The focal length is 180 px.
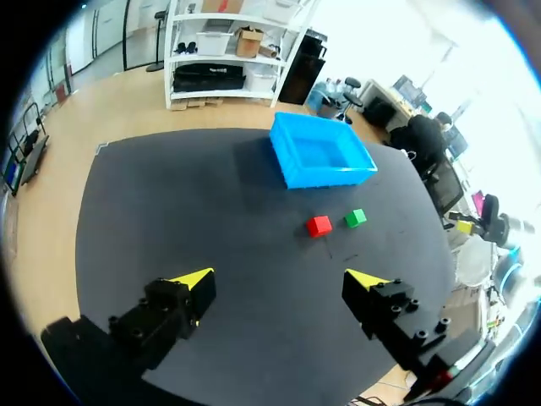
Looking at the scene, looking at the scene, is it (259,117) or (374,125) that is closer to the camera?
(259,117)

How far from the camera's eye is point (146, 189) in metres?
0.259

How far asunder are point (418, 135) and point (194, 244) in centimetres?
207.1

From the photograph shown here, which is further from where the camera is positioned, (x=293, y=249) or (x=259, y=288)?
(x=293, y=249)

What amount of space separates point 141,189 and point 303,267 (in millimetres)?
325

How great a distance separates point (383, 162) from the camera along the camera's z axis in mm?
551

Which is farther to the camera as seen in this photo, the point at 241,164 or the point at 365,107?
the point at 365,107

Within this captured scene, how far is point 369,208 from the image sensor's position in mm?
409

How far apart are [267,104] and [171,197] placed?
1817mm

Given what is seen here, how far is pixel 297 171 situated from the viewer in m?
0.308

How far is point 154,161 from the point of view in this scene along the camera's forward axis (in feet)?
0.942

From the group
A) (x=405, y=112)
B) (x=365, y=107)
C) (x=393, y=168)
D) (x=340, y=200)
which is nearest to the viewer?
(x=340, y=200)

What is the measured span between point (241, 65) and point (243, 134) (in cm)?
171.3

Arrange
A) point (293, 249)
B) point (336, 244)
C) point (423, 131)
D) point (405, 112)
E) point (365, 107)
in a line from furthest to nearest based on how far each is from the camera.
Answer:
point (365, 107) → point (405, 112) → point (423, 131) → point (336, 244) → point (293, 249)

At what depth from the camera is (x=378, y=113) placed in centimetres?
218.2

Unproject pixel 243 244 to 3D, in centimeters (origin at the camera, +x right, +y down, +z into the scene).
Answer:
(-5.6, 6.1, 27.8)

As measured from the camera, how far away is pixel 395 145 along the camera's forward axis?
156.4 centimetres

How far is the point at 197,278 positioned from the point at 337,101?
7.602 feet

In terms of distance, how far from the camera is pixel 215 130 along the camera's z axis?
0.373 metres

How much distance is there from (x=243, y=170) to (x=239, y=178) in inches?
0.88

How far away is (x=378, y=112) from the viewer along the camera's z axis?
7.051ft

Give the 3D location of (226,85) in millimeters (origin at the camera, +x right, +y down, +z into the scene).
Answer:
(-498, -1175, 1371)

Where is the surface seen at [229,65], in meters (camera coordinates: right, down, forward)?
(-0.504, -1.451, 1.349)
